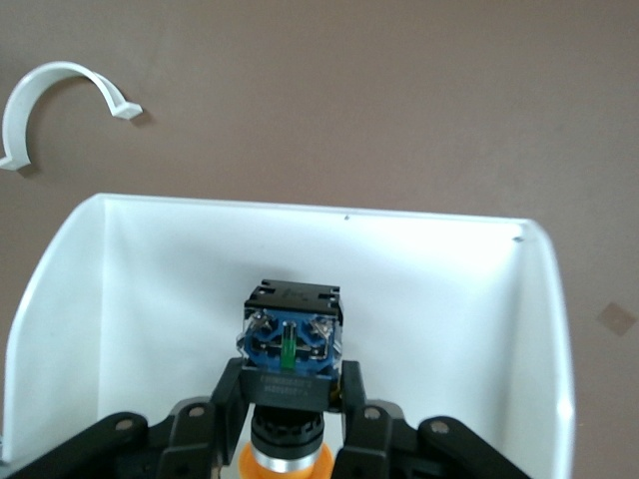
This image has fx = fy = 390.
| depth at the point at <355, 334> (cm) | 23.3 |
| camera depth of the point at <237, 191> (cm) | 45.3 |
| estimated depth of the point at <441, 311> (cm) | 22.1 |
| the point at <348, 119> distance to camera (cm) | 42.5 |
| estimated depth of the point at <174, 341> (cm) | 25.7 |
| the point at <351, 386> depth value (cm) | 13.5 |
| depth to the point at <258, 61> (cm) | 44.0 |
